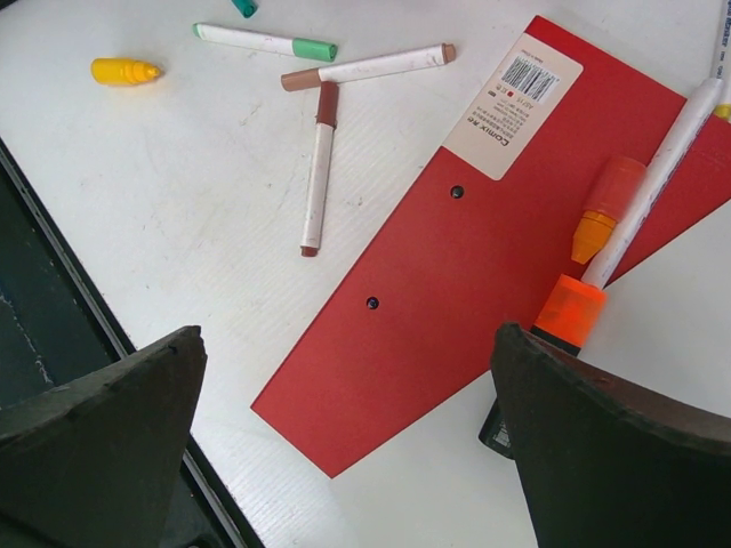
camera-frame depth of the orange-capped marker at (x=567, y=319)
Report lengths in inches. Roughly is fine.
approximately 10in
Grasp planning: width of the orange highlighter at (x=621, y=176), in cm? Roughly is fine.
approximately 2cm
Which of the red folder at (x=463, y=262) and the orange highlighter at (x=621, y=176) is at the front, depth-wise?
the orange highlighter
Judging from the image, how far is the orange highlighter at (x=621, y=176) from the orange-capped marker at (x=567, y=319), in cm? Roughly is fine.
approximately 8cm
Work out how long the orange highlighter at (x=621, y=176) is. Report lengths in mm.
approximately 59mm
